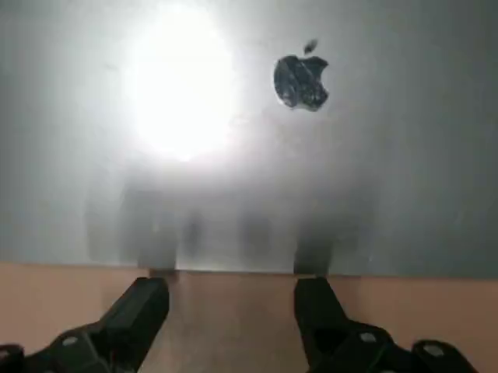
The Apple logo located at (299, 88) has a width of 2.6cm.
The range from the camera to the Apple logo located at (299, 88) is 16.3cm.
